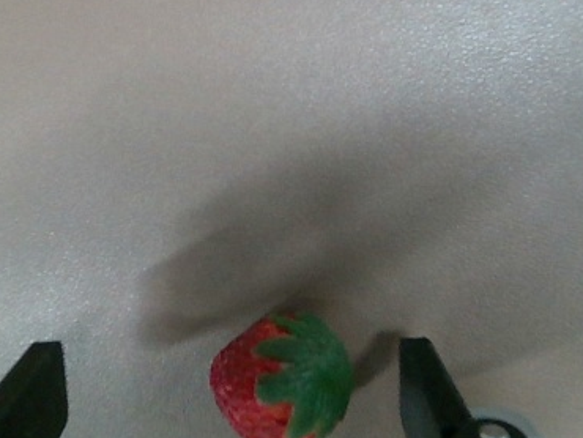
What is the separation between the fingertips and the red strawberry in centimetres? Return JSON. Answer: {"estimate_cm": 2.7}
